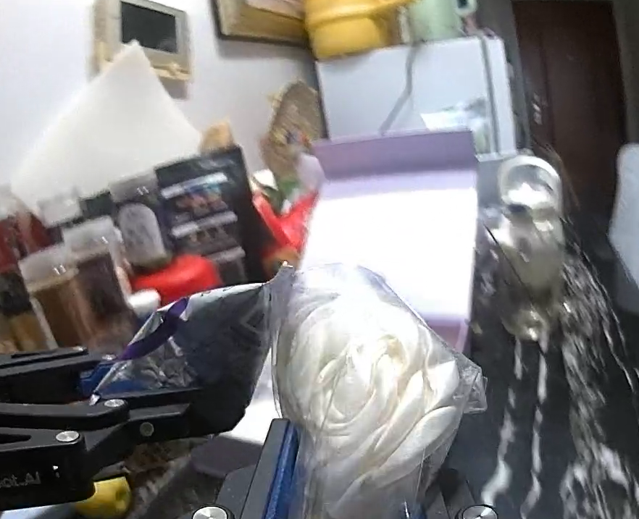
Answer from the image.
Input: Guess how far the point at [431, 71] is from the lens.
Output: Approximately 106.6 centimetres.
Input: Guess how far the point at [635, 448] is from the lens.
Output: Approximately 29.2 centimetres.
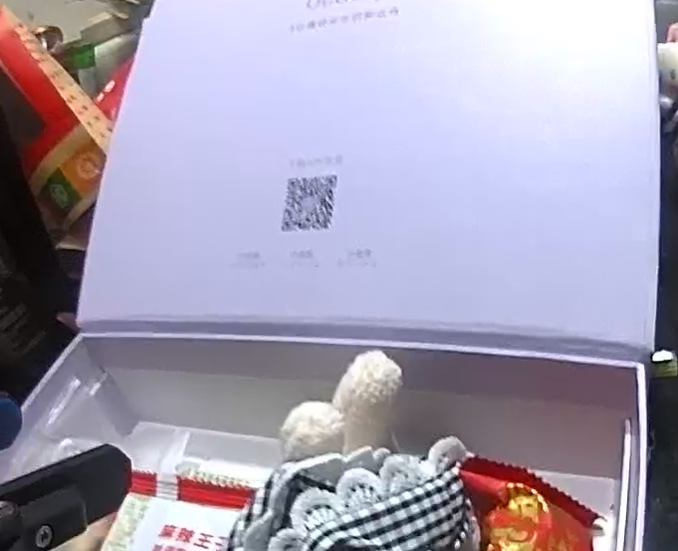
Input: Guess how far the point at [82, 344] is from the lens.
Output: Approximately 24.8 centimetres.
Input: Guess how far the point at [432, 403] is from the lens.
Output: Approximately 19.2 centimetres.
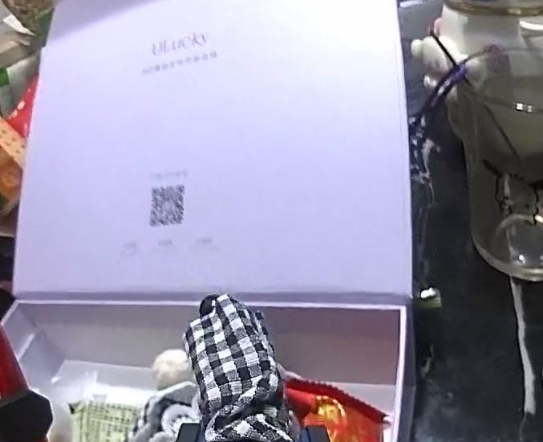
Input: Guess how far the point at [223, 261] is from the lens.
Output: Approximately 21.6 centimetres.
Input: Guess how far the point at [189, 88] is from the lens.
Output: Approximately 24.1 centimetres.
